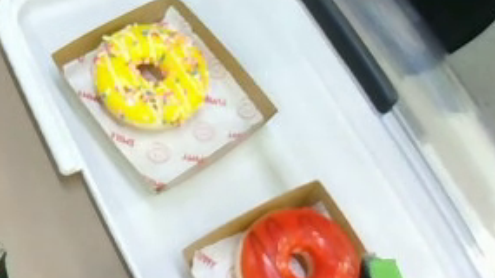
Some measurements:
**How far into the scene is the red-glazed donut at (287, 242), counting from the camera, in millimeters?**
451 millimeters

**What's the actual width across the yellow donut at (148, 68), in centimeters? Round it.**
9 centimeters

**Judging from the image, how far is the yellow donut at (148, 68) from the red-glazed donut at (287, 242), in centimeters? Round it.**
18 centimeters

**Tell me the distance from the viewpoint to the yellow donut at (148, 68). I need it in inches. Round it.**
20 inches

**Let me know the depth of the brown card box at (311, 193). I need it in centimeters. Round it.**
48 centimeters

